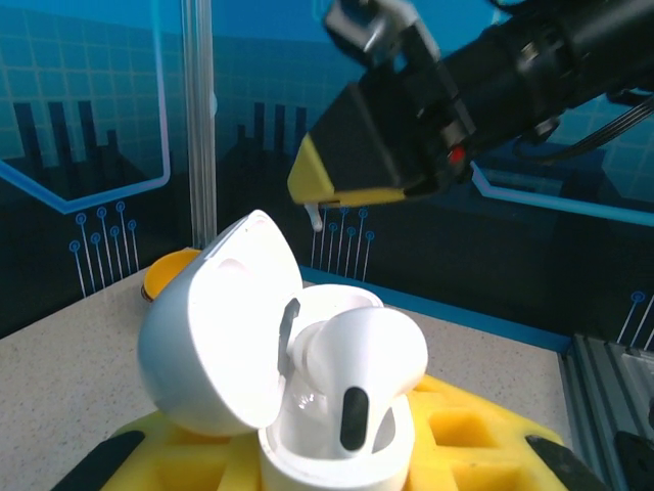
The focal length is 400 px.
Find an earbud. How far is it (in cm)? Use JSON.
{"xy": [362, 358], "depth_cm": 5.4}
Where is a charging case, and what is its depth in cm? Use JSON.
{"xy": [241, 285], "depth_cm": 6.6}
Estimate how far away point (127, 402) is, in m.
0.447
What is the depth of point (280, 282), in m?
0.082
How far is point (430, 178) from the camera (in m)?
0.203
